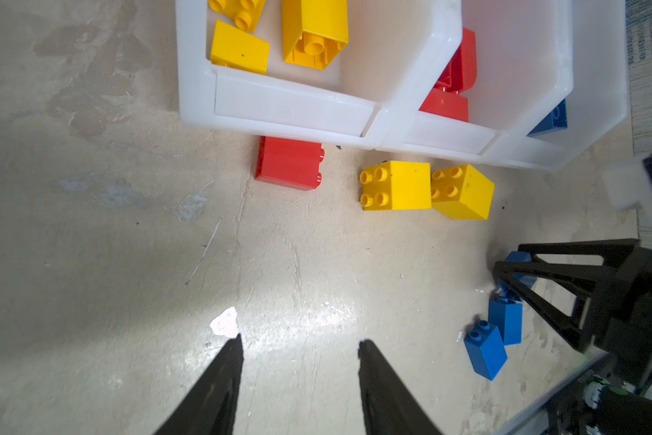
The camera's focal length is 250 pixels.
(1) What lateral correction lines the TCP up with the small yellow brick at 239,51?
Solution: left: 3.7 cm
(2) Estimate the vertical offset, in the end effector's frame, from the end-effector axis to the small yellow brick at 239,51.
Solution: up: 10.2 cm
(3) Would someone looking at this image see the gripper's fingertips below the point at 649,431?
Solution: no
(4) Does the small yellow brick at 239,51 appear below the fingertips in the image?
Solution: no
